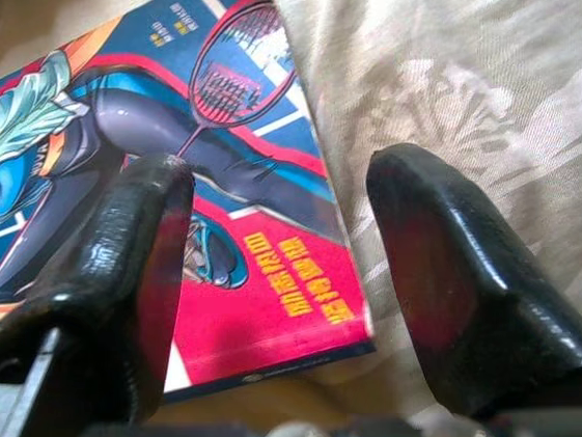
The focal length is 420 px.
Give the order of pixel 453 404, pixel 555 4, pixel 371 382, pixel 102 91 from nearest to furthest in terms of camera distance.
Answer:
pixel 453 404 < pixel 371 382 < pixel 555 4 < pixel 102 91

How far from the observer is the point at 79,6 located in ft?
0.69

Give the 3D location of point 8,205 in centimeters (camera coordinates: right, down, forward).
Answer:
(-10.9, -0.5, 15.5)

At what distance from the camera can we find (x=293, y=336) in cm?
10.9

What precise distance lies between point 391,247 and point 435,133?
47mm

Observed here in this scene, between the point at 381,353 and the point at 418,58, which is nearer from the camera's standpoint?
the point at 381,353

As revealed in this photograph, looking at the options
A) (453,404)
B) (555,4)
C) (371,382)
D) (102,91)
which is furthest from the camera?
(102,91)

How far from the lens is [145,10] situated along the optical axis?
16.8 centimetres

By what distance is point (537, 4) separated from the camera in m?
0.14

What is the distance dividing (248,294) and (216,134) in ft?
0.19

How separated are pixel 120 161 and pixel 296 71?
0.07 metres

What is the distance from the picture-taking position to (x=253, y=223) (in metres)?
0.12

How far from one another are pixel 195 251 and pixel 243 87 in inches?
2.39

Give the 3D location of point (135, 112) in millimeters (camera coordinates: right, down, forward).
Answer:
(-59, -40, 155)

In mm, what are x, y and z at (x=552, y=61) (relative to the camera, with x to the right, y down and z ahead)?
(81, -49, 132)

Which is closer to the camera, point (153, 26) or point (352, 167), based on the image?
point (352, 167)

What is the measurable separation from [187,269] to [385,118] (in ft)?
0.26

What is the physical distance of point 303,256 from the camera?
117mm

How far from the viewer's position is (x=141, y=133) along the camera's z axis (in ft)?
0.49

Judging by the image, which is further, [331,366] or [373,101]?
[373,101]

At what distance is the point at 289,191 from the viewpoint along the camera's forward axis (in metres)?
0.13

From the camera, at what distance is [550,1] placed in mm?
140

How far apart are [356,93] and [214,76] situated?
0.05 metres
